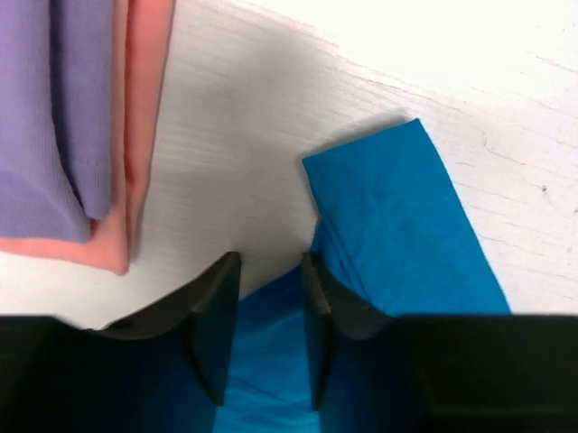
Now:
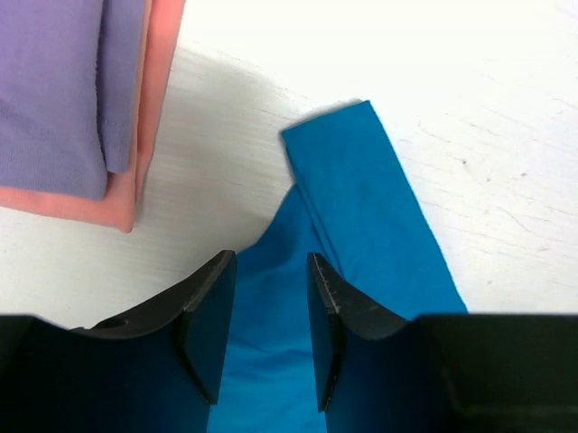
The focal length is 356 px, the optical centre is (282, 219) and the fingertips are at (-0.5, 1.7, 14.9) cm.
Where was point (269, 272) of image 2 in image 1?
[290, 317]
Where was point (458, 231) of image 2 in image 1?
[529, 272]
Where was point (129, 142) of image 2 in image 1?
[109, 181]
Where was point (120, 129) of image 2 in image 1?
[94, 168]
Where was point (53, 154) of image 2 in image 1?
[18, 199]
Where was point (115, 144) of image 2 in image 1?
[90, 186]
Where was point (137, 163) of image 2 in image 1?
[127, 197]
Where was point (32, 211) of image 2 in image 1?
[15, 252]
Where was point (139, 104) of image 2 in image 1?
[123, 129]
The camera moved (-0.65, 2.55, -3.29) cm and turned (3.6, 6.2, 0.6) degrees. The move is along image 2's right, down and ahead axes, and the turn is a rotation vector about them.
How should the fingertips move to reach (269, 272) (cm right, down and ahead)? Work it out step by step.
Same point in image 1: (290, 317)
Lens distortion: small
Without the rotation = (290, 317) rotated by (-3.6, -6.2, -0.6) degrees = (252, 342)
Disparity in y = 342 - 272 = 70 px
Pixels from centre = 342 - 219 = 123 px
Depth = (focal length * move down - pixels from centre * move ahead) / disparity = (356 * 2.55 - 123 * (-3.29)) / 70 = (907.8 - (-404.67)) / 70 = 1312.47 / 70 = 18.7 cm
Right of the camera = (x - centre x) * depth / focal length = (269 - 282) * 18.7 / 356 = -0.7 cm
Down from the camera = (y - centre y) * depth / focal length = (272 - 219) * 18.7 / 356 = 2.8 cm
Offset = (right, down, depth) - fingertips = (-0.7, 2.8, 18.7) - (-0.5, 1.7, 14.9) = (-0.2, 1.1, 3.8) cm
Between the fingers? no
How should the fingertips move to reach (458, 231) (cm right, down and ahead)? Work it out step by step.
Same point in image 1: (529, 272)
Lens distortion: small
Without the rotation = (529, 272) rotated by (-3.6, -6.2, -0.6) degrees = (479, 289)
Disparity in y = 289 - 231 = 58 px
Pixels from centre = 289 - 219 = 70 px
Depth = (focal length * move down - pixels from centre * move ahead) / disparity = (356 * 2.55 - 70 * (-3.29)) / 58 = (907.8 - (-230.3)) / 58 = 1138.1 / 58 = 19.6 cm
Right of the camera = (x - centre x) * depth / focal length = (458 - 282) * 19.6 / 356 = 9.7 cm
Down from the camera = (y - centre y) * depth / focal length = (231 - 219) * 19.6 / 356 = 0.7 cm
Offset = (right, down, depth) - fingertips = (9.7, 0.7, 19.6) - (-0.5, 1.7, 14.9) = (10.2, -1.0, 4.7) cm
Between the fingers? no
